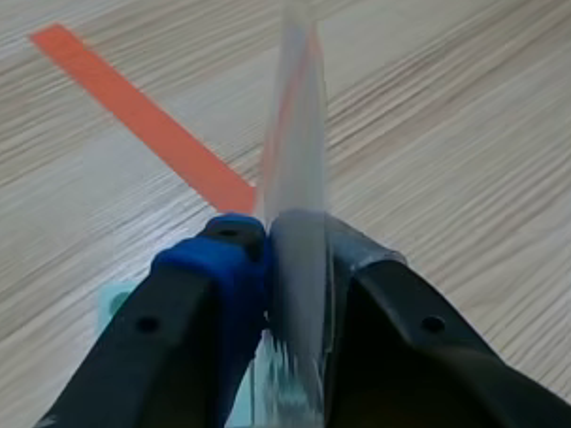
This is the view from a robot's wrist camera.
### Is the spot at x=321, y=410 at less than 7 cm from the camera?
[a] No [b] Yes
[a]

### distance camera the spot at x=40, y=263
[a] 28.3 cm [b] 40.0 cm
[a]

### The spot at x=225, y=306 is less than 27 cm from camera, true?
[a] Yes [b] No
[a]

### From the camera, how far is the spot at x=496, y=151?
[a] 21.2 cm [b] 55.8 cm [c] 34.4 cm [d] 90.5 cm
[c]

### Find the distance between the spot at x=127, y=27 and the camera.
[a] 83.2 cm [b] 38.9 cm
[b]

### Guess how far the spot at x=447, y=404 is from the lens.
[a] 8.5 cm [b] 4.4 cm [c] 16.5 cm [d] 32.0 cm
[a]

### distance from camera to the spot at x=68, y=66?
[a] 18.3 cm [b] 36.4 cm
[b]

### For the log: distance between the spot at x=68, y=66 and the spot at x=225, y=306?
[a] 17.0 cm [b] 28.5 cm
[b]

